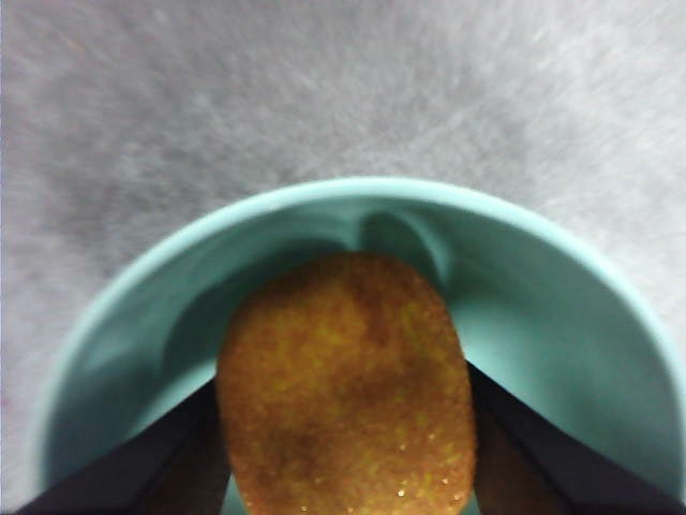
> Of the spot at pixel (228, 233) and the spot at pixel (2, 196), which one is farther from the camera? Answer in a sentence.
In this photo, of the spot at pixel (2, 196) and the spot at pixel (228, 233), the more distant one is the spot at pixel (2, 196).
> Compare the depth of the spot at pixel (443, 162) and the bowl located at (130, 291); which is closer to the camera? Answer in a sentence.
Out of the spot at pixel (443, 162) and the bowl located at (130, 291), closest to the camera is the bowl located at (130, 291).
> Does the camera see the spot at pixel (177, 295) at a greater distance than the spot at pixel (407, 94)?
no
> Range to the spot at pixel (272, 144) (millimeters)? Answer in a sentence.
Measured from the camera, the spot at pixel (272, 144) is 129 mm away.
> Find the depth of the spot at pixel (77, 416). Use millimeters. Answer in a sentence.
From the viewpoint of this photo, the spot at pixel (77, 416) is 92 mm away.
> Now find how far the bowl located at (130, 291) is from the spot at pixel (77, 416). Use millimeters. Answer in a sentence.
Between the spot at pixel (77, 416) and the bowl located at (130, 291), the distance is 26 mm.
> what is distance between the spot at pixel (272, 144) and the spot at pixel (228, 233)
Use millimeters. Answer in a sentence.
The vector from the spot at pixel (272, 144) to the spot at pixel (228, 233) has a length of 40 mm.
